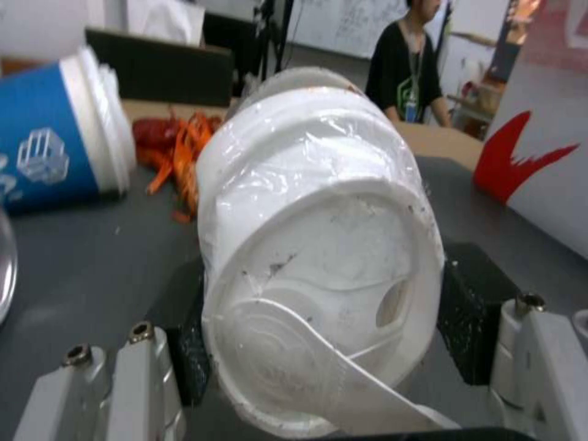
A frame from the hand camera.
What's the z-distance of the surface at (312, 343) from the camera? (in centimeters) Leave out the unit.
8.8

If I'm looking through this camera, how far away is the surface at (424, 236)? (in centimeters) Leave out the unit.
9.3

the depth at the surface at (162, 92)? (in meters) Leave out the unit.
0.507

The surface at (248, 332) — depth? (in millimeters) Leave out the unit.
89

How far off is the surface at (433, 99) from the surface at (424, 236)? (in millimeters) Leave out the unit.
2167

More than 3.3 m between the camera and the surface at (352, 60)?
no

